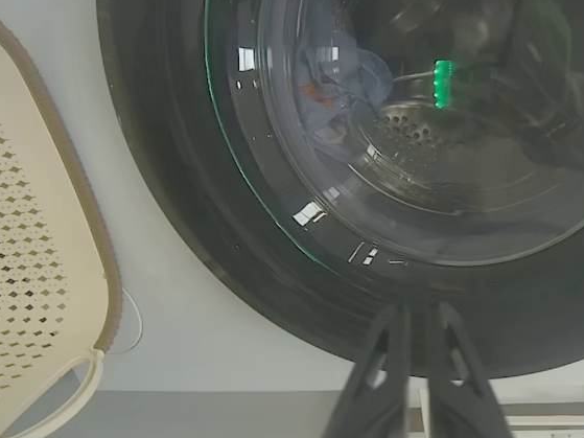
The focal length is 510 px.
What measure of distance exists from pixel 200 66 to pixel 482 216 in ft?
0.821

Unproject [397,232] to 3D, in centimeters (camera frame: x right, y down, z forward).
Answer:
(9.1, 1.1, 44.3)

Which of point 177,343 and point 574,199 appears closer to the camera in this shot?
point 574,199

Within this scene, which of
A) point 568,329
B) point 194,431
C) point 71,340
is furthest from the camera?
point 194,431

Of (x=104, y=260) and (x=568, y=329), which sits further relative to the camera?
(x=104, y=260)

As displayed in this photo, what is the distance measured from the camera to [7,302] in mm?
543

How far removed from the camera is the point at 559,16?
36.4cm

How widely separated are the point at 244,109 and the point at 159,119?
63 millimetres

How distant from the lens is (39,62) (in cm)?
49.3

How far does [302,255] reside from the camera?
436 mm

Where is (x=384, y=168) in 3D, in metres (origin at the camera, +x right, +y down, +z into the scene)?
(0.081, -0.044, 0.450)

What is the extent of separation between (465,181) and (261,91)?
0.599 feet

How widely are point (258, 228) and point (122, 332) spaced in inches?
8.87

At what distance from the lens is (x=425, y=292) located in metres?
0.420

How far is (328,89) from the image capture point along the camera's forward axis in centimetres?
45.6

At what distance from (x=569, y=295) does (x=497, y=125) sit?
15.2cm

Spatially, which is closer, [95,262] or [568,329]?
[568,329]

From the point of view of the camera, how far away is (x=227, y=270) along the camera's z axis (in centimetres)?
44.2

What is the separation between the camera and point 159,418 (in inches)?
32.29

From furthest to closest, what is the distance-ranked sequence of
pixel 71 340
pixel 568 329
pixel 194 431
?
1. pixel 194 431
2. pixel 71 340
3. pixel 568 329

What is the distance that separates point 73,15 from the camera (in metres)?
0.470

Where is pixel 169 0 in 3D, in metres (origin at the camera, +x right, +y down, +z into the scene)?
(-0.084, -0.157, 0.416)

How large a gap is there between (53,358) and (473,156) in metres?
0.401
